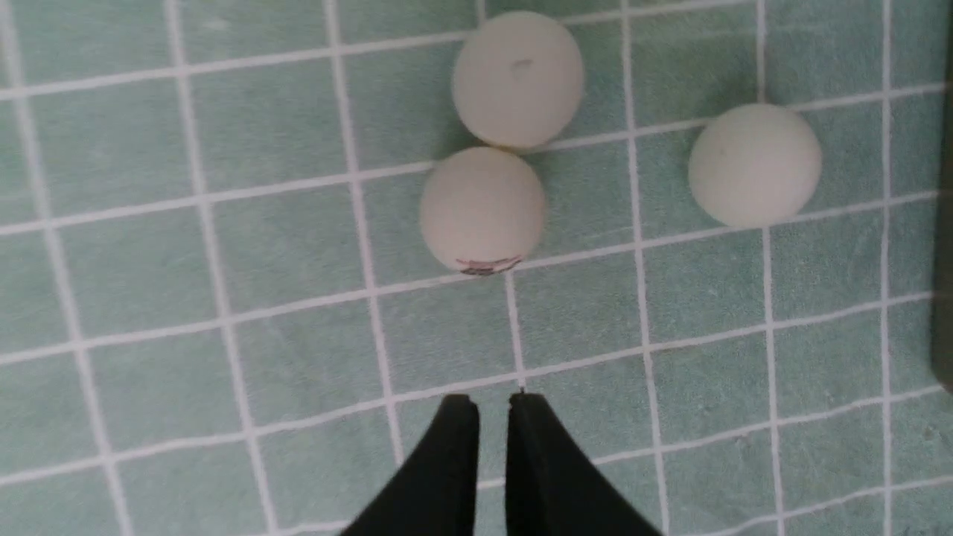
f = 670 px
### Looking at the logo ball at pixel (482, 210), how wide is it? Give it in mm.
about 40 millimeters

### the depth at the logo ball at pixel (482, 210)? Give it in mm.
about 213 millimeters

